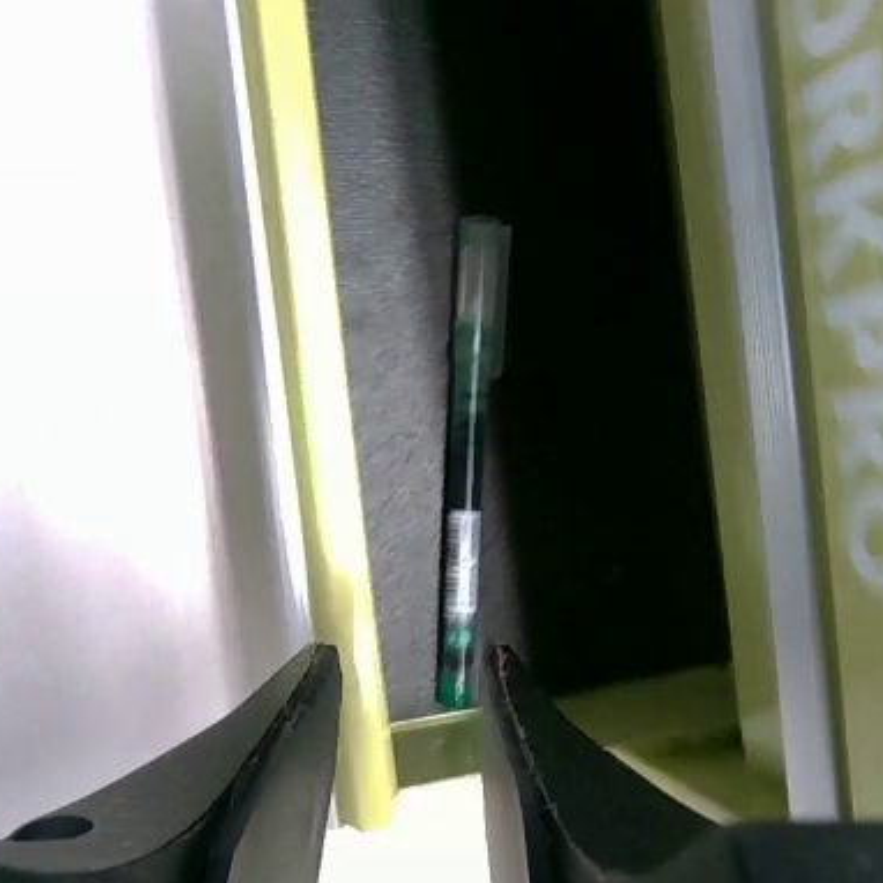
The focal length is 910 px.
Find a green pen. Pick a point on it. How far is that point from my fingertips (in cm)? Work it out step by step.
Where the fingertips would meet: at (408, 667), depth ≈ 14.9 cm
Green pen: at (484, 239), depth ≈ 25.7 cm
Forward = object depth - fingertip depth = 25.7 - 14.9 = 10.8 cm
Right of the fingertips ≈ 1.7 cm
Down from the fingertips ≈ -10.9 cm
Straight-line distance = √(forward² + right² + down²) = √(10.8² + 1.7² + (-10.9)²) = 15.4 cm
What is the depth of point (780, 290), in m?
0.160
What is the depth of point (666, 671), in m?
0.289
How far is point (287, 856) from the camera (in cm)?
10.7
